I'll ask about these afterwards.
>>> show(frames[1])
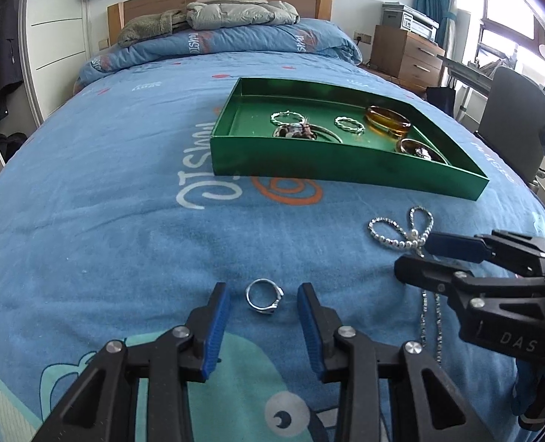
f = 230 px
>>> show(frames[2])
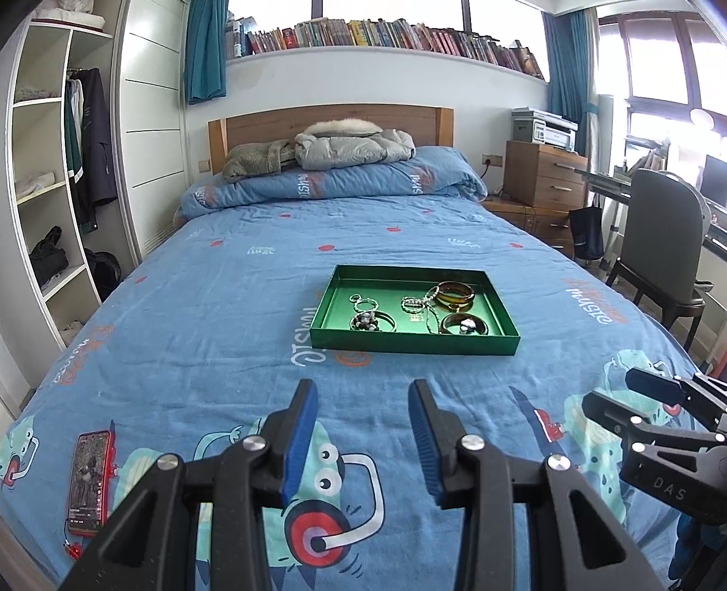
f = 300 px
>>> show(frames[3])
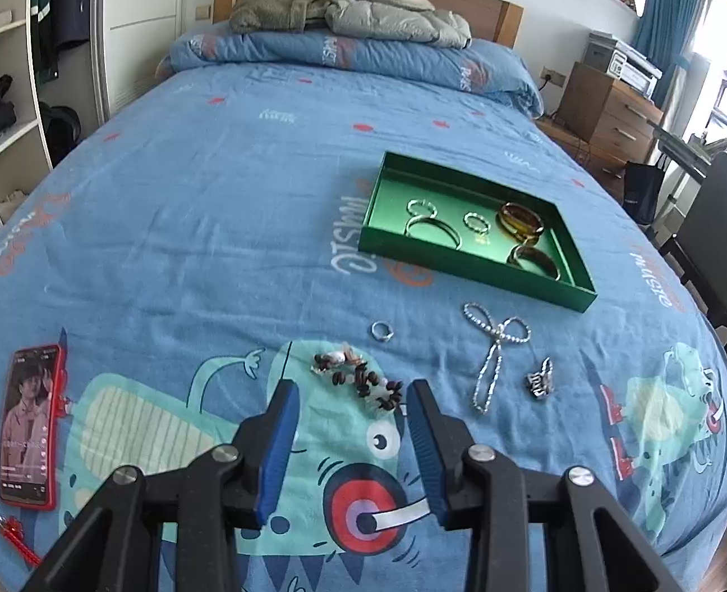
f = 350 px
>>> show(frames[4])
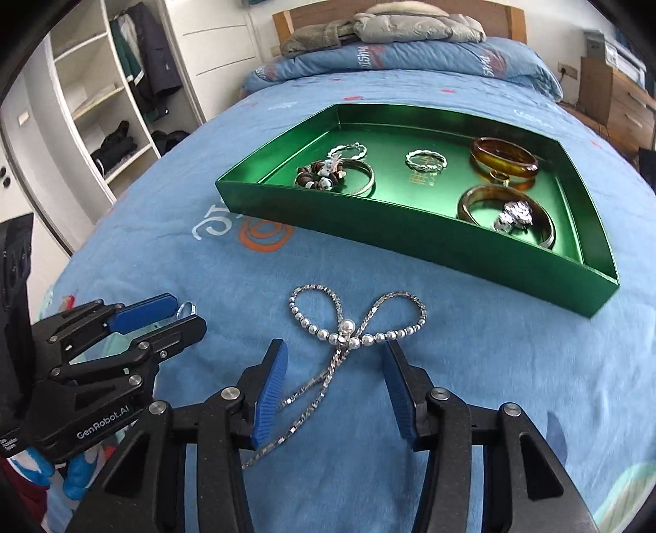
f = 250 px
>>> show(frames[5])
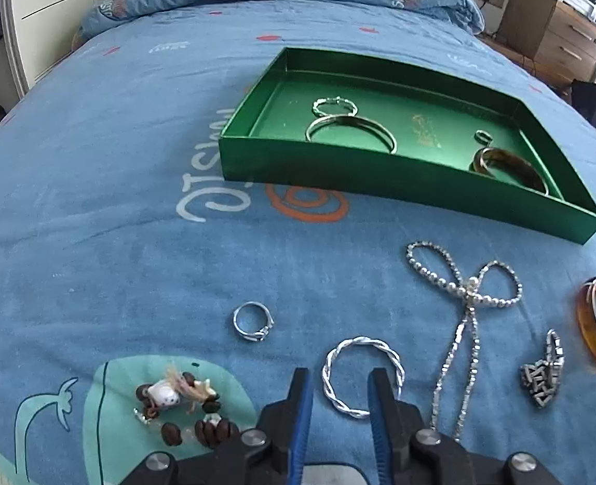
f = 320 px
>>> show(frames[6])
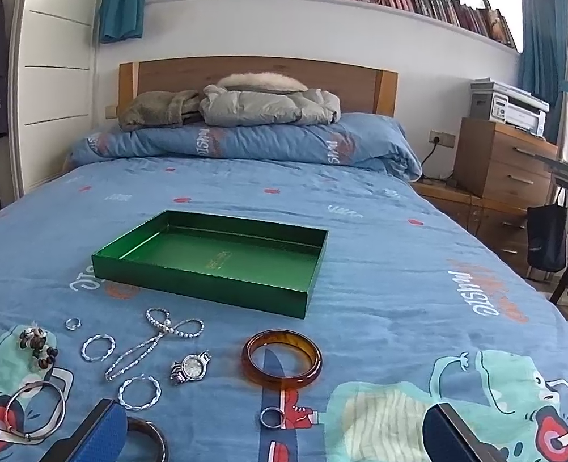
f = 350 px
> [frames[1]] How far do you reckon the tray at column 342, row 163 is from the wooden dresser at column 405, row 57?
About 179.4 cm
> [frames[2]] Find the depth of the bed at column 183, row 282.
About 63.6 cm
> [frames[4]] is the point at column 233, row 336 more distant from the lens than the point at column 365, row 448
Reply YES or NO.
YES
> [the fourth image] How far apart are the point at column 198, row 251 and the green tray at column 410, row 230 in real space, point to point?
About 16.8 cm
